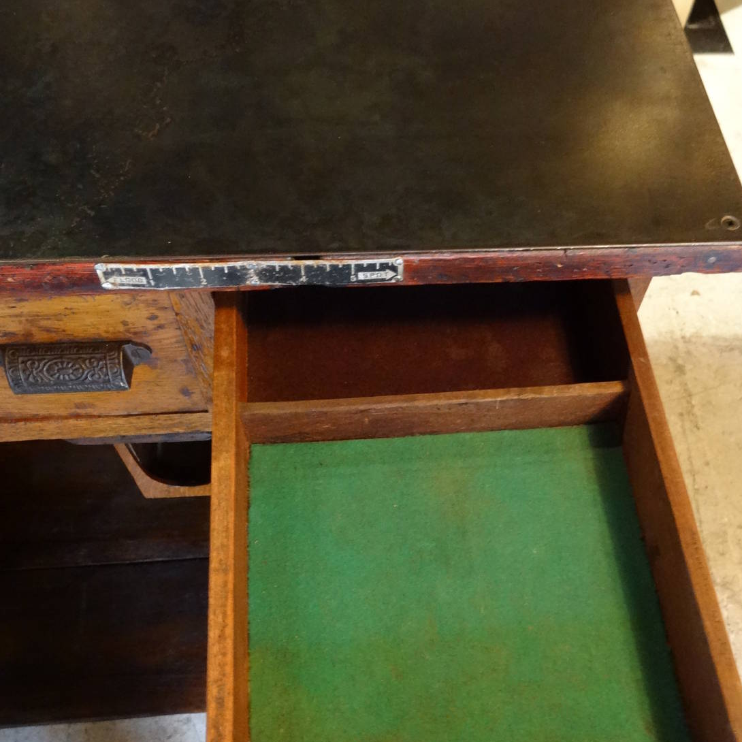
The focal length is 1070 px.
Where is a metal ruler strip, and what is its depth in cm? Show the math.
Position in the image: (248, 273)
Opposite edges: (99, 275), (401, 271)
Size in the image = √((401 − 99)² + (275 − 271)²) = 302 px
Actual size ≈ 17.0 cm
Depth = focal length × actual size / size in the image = 1070 × 17.0 / 302 = 60.2 cm
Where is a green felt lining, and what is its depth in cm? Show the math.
Position in the image: (451, 630)
Opposite edges: (249, 623), (667, 644)
Size in the image = √((667 − 249)² + (644 − 623)²) = 419 px
Actual size ≈ 26.0 cm
Depth = focal length × actual size / size in the image = 1070 × 26.0 / 419 = 66.4 cm
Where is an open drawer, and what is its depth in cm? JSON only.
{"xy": [459, 602], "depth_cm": 67.3}
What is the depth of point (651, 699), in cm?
64.3
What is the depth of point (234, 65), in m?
0.672
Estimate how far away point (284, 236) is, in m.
0.599
